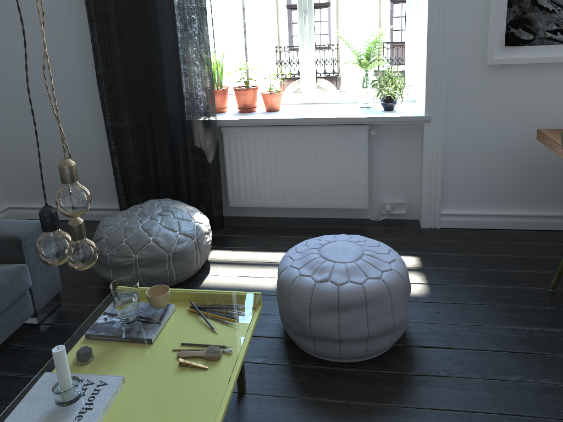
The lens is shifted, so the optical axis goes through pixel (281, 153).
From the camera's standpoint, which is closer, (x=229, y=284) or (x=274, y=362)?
(x=274, y=362)

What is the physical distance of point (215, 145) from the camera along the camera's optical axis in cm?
321

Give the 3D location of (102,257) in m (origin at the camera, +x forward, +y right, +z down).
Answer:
(2.60, -0.96, 0.56)

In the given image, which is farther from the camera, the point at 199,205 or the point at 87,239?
the point at 199,205

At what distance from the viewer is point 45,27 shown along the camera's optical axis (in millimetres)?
3314

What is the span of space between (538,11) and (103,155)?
9.80 feet

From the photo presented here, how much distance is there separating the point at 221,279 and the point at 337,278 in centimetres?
96

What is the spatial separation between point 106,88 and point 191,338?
884 centimetres

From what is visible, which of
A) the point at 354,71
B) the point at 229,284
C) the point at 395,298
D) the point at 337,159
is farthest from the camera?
the point at 354,71

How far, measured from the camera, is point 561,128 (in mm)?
2955

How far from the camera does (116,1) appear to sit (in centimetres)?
303

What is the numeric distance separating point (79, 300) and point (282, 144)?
1.55 m

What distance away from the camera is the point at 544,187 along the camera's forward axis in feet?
10.1

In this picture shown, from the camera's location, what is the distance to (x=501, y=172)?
309 cm

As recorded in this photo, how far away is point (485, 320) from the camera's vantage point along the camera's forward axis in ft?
7.44

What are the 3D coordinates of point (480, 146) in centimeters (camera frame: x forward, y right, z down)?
(306, 126, -4)

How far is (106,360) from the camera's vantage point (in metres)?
10.7

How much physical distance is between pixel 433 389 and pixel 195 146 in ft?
6.70

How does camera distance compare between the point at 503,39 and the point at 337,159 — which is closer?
the point at 503,39

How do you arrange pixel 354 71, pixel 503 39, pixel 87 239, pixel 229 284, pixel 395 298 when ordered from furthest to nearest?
pixel 354 71 → pixel 503 39 → pixel 229 284 → pixel 395 298 → pixel 87 239

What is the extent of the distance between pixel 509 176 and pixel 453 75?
75cm

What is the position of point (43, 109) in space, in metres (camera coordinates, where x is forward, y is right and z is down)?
(3.49, -1.71, -0.32)

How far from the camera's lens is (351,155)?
3.24 m
